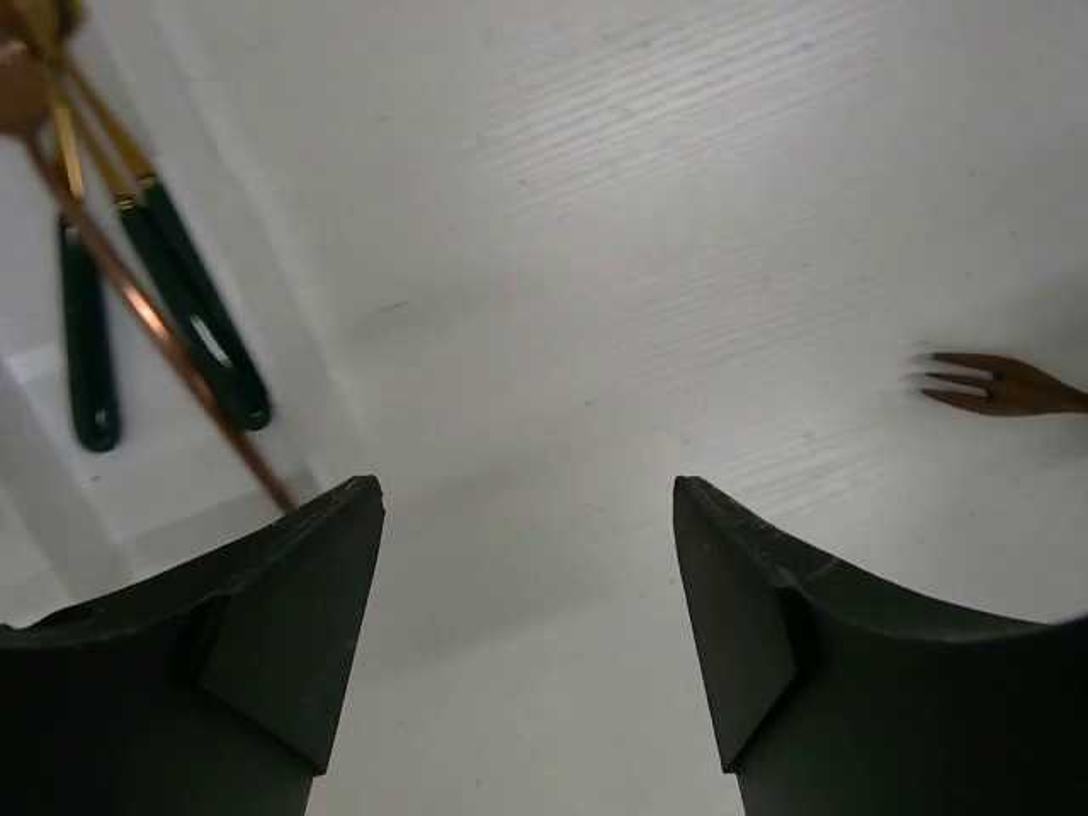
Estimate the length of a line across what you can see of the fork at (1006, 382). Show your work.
Physical size ~ 2.3 cm
Opposite edges: (1003, 415), (1009, 358)
Size in pixels = sqrt((1009 - 1003)**2 + (415 - 358)**2) = 57 px
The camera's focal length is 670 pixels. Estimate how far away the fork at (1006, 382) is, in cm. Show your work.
Depth = focal length * physical size / size in pixels = 670 * 2.3 / 57 = 27.0 cm
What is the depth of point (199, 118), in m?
0.220
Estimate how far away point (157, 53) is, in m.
0.213
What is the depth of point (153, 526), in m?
0.253
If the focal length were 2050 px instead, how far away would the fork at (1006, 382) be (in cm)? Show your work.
Depth = focal length * physical size / size in pixels = 2050 * 2.3 / 57 = 82.7 cm
